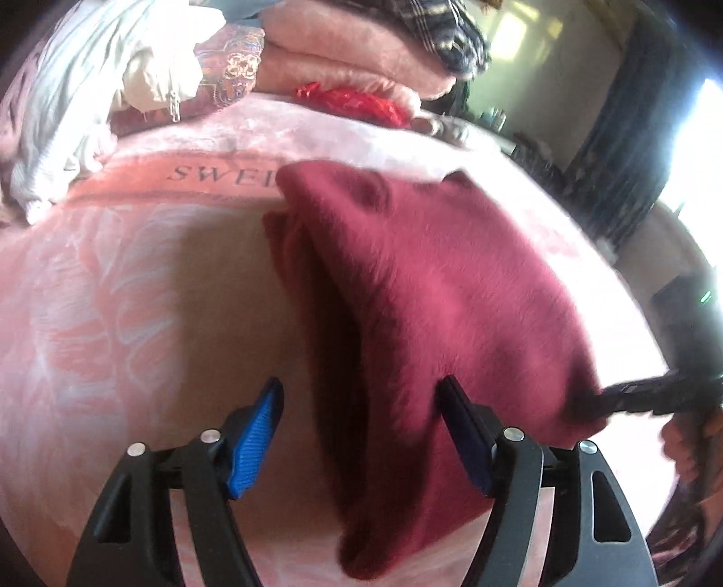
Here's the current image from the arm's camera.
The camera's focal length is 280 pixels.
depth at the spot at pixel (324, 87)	56.8 centimeters
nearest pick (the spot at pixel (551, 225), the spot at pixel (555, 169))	the spot at pixel (551, 225)
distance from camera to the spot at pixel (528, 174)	159.4 centimeters
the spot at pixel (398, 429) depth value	9.2 centimeters
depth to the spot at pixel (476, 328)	15.1 centimeters
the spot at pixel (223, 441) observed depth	7.0 centimeters
